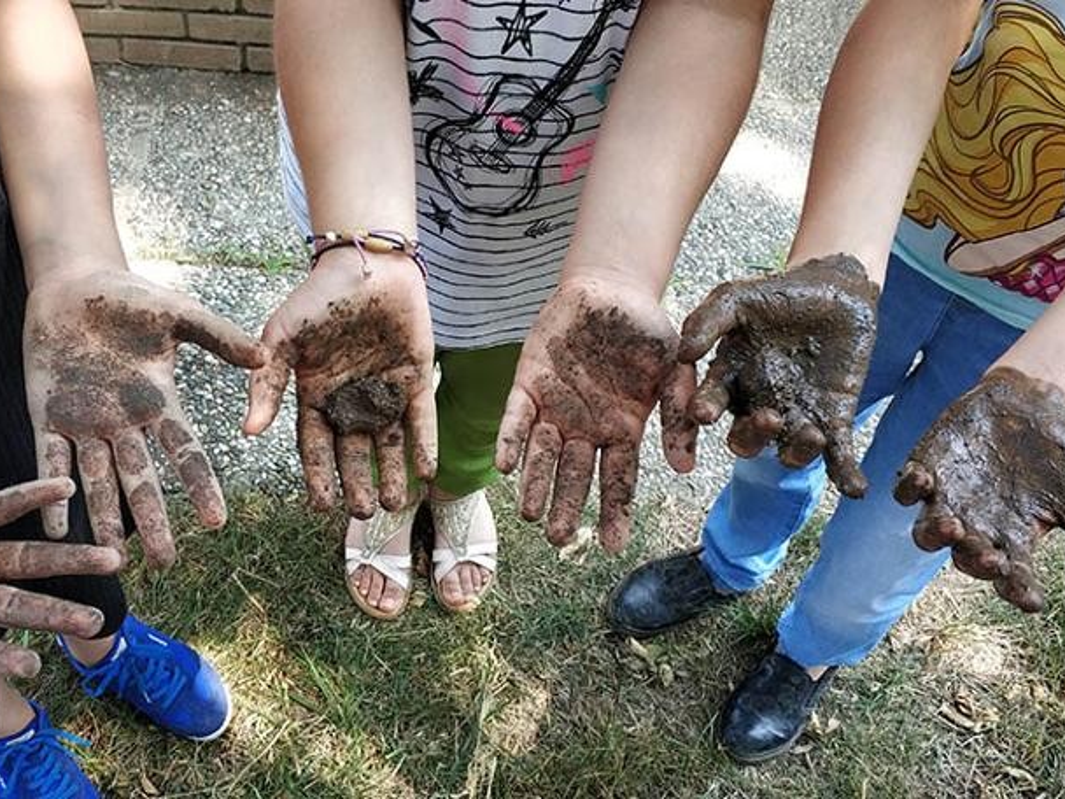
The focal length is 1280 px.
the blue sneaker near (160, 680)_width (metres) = 0.08
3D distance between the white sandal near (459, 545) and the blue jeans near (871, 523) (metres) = 0.47
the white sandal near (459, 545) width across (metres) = 0.07
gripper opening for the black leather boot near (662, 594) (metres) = 0.07
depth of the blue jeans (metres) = 1.12
